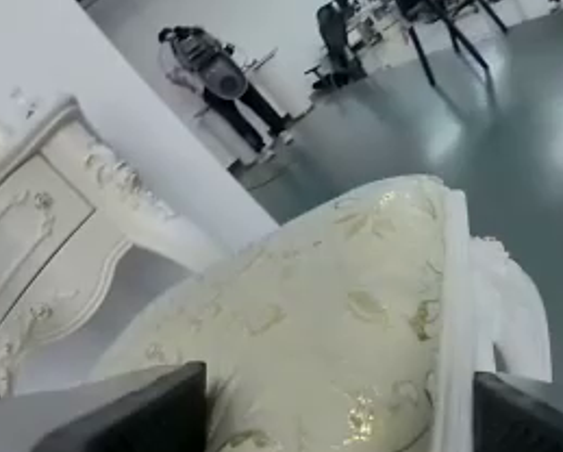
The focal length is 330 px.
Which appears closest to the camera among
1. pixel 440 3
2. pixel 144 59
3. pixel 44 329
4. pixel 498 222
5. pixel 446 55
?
pixel 44 329

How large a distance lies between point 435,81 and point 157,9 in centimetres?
323.7

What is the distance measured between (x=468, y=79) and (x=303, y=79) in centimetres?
285.1

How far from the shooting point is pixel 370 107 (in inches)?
84.88

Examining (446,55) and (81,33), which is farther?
(446,55)

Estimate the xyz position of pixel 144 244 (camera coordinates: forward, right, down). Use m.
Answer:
(0.492, -0.207, 0.028)

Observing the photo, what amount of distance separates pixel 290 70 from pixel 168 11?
1.594m

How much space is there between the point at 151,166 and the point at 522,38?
1.821 meters

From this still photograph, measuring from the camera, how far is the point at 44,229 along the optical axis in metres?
0.421

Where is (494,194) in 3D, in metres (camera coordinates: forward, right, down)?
(0.797, 0.592, -0.086)

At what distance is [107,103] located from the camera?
2.636 feet

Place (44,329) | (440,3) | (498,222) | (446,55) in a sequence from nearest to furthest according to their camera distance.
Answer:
(44,329)
(498,222)
(440,3)
(446,55)

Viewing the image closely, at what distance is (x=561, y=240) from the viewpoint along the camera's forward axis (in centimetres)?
55.4

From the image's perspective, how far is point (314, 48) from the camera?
13.232ft

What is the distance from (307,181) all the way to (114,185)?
1565 mm

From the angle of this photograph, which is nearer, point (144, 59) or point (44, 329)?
point (44, 329)

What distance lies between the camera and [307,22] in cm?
398.3

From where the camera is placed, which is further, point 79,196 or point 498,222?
point 498,222

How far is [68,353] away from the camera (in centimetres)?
83.5

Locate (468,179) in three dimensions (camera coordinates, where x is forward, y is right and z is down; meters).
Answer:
(0.921, 0.584, -0.146)

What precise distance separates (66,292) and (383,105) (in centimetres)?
203.7

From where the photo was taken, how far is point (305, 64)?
399.3cm

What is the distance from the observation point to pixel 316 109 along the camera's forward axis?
10.954 ft
